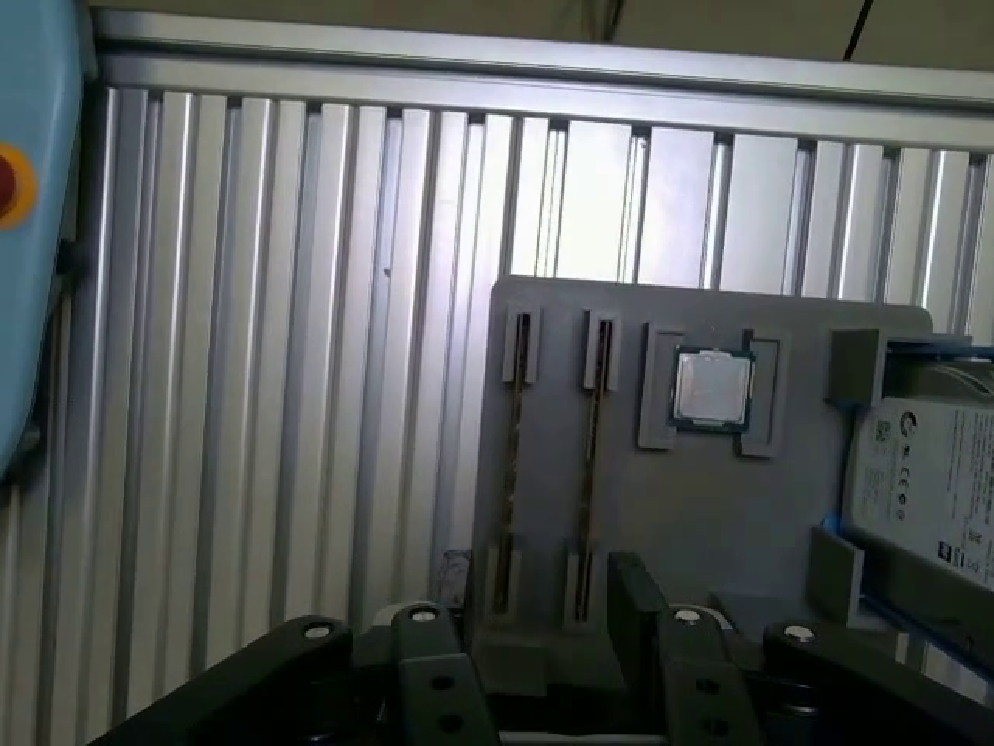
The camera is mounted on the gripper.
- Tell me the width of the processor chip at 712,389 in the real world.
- 34 mm
